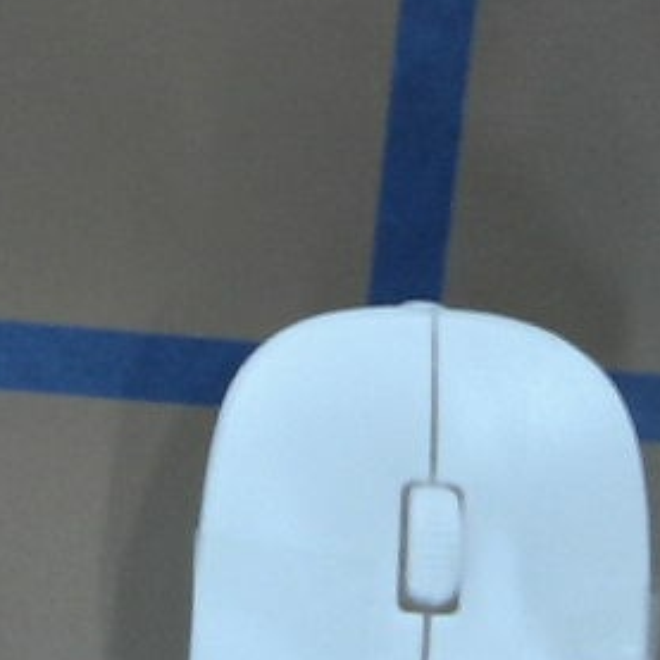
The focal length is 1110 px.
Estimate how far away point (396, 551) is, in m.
0.132
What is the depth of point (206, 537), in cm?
13.5
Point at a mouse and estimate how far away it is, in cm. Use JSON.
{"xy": [422, 577], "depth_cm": 13.1}
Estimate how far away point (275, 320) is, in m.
0.155
